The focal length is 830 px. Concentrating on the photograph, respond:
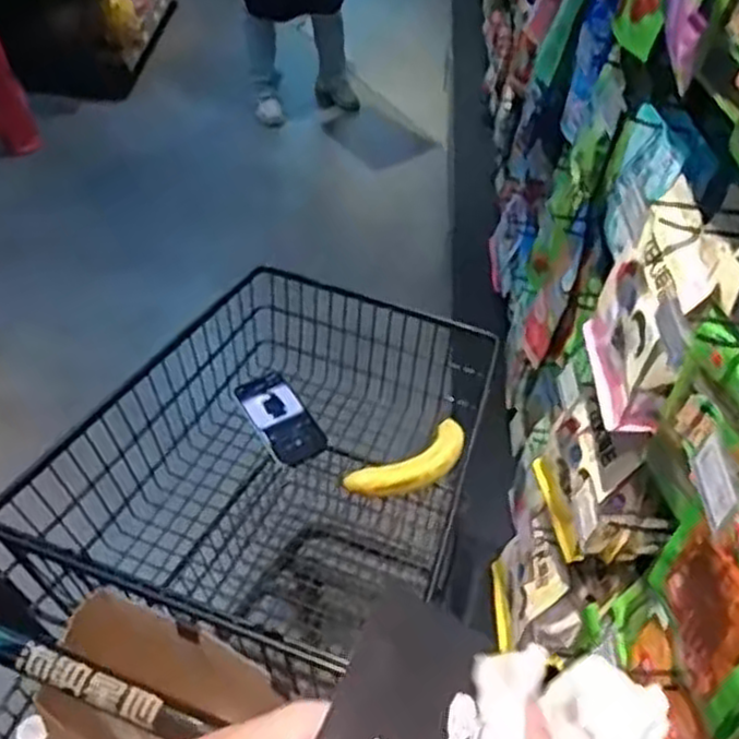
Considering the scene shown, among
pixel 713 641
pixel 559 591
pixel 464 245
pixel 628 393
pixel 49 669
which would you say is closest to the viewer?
pixel 49 669

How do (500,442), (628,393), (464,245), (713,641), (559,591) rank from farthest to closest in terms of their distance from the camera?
1. (464,245)
2. (500,442)
3. (559,591)
4. (628,393)
5. (713,641)

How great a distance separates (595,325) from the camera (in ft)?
3.483

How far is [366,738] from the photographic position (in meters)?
0.334

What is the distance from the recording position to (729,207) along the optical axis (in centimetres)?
93.0

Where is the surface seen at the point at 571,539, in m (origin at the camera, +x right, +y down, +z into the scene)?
(0.297, 0.249, 1.200)

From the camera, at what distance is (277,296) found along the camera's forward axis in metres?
1.176

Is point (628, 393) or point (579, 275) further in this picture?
point (579, 275)

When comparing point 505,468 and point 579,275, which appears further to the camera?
point 505,468

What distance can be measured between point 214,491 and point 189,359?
18.3 centimetres

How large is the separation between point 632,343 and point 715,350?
0.144 metres

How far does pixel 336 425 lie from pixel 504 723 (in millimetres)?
822

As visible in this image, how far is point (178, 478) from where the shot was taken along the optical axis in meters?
1.112

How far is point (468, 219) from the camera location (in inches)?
96.62

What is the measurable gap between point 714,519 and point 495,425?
98.5 cm

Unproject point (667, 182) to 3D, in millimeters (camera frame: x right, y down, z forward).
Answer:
(397, -248, 1078)

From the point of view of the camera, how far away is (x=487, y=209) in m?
2.425

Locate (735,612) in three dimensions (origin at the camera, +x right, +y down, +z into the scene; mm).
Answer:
(302, 200, 670)

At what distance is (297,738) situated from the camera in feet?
1.118

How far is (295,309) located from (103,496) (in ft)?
1.204

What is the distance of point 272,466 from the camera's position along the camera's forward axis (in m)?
1.144

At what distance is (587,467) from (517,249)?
988mm

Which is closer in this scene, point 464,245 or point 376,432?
point 376,432
